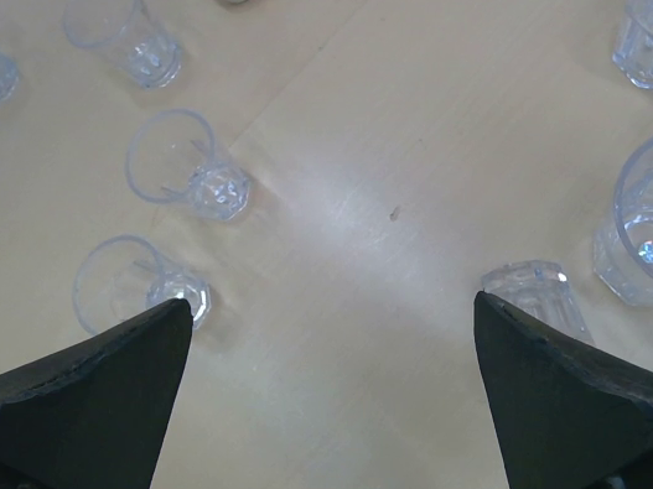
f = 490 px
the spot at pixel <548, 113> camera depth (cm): 32
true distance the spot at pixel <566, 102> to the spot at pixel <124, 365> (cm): 32
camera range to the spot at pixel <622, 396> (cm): 7
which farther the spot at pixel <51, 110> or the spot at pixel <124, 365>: spot at pixel <51, 110>
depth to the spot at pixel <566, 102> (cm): 32
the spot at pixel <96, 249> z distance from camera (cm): 40
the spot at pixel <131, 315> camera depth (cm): 37
